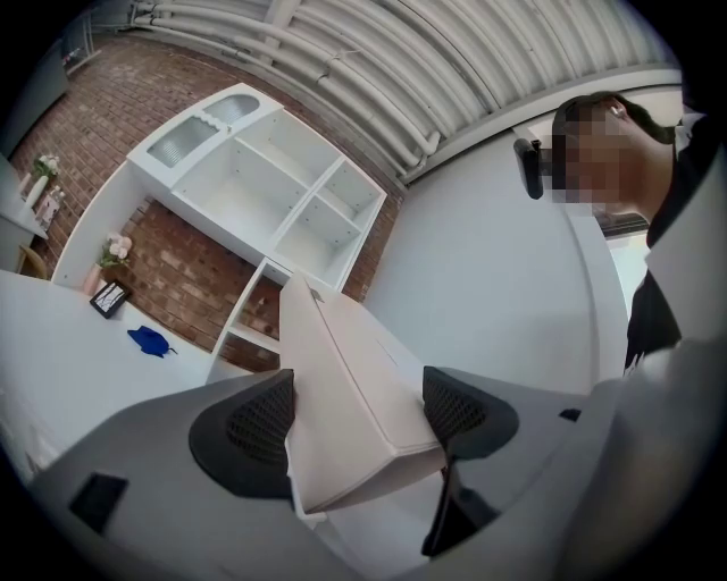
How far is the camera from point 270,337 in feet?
1.805

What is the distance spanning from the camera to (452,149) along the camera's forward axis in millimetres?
965

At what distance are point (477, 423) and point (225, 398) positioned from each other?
87 millimetres

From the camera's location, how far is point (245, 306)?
1.708 feet

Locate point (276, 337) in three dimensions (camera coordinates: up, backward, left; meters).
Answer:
(-0.174, -0.561, 0.309)

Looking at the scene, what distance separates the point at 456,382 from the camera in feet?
0.204

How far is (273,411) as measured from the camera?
0.203 feet

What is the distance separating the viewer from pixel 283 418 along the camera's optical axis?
7.1 cm

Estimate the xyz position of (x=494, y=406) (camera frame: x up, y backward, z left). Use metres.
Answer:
(-0.039, -0.042, -0.043)

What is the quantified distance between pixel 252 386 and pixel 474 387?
0.087 meters

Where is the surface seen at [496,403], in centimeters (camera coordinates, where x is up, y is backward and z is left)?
(-3.9, -4.3, -4.5)

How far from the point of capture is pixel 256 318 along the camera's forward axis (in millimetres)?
534

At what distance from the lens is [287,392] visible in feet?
0.255

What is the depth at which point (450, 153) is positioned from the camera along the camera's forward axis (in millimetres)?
1003
